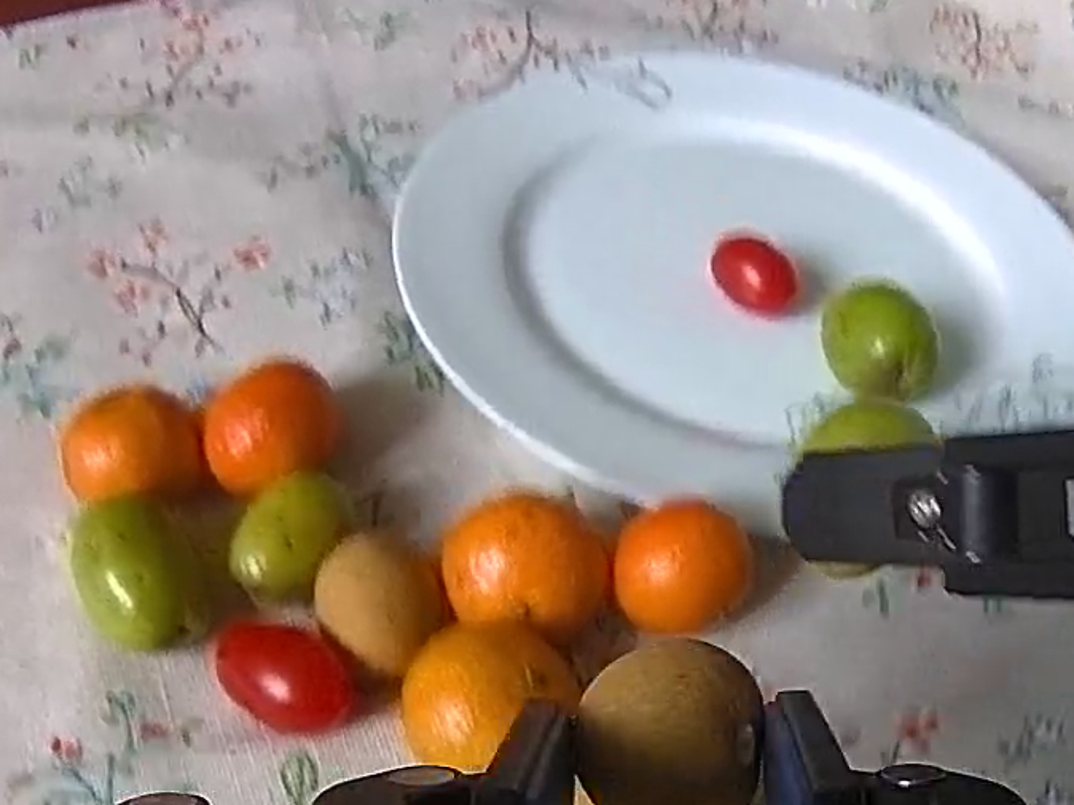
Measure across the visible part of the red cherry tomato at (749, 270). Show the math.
Physical size ≈ 2.8 cm
Edge pixels: (715, 241), (794, 309)
Apparent size = √((794 − 715)² + (309 − 241)²) = 104 px
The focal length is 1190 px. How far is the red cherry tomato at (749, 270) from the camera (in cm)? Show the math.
Depth = focal length × physical size / apparent size = 1190 × 2.8 / 104 = 32.0 cm
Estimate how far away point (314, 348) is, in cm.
29.3
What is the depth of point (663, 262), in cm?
33.4
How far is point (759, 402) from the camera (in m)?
0.300
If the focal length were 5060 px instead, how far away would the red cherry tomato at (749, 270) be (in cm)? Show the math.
Depth = focal length × physical size / apparent size = 5060 × 2.8 / 104 = 136.2 cm
